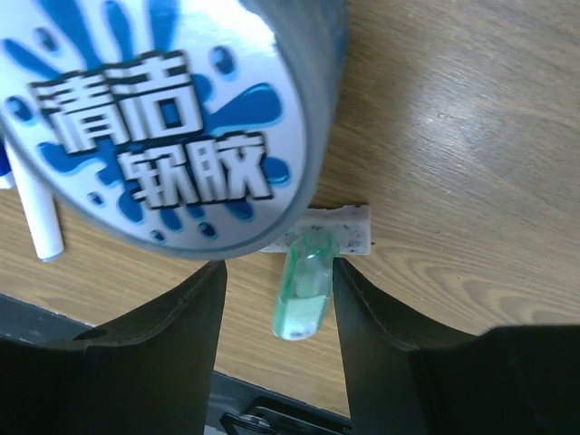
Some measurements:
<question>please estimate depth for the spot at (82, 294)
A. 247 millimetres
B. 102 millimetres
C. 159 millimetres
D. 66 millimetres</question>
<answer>A</answer>
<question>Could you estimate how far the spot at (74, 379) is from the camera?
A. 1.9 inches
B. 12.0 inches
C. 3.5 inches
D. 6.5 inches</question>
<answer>A</answer>
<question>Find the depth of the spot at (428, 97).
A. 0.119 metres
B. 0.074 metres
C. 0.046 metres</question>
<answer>A</answer>
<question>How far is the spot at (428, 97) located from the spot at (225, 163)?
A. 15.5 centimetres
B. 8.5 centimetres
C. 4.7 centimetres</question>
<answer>B</answer>
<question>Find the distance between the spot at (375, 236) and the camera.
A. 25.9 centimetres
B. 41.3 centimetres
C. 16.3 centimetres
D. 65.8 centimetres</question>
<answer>C</answer>
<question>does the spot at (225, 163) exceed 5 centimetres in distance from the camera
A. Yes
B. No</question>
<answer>A</answer>
